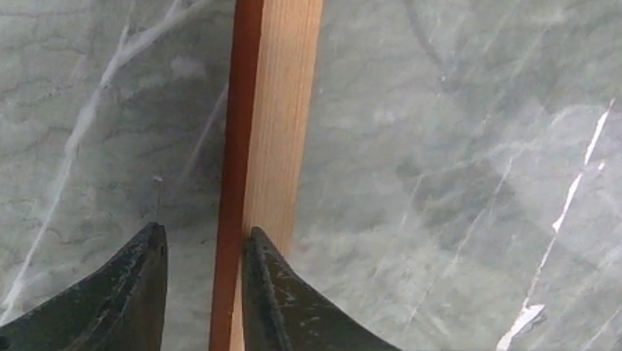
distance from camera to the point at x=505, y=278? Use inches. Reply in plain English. The camera is separated from the point at x=505, y=278 by 9.1 inches.
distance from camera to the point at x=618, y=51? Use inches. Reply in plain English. The camera is separated from the point at x=618, y=51 by 8.0 inches.
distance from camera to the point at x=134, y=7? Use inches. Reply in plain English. The camera is separated from the point at x=134, y=7 by 5.2 inches.
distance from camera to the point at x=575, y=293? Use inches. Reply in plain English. The camera is separated from the point at x=575, y=293 by 9.9 inches.
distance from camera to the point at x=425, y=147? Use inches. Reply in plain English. The camera is separated from the point at x=425, y=147 by 7.4 inches.
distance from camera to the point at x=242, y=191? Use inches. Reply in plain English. The camera is separated from the point at x=242, y=191 by 6.1 inches.
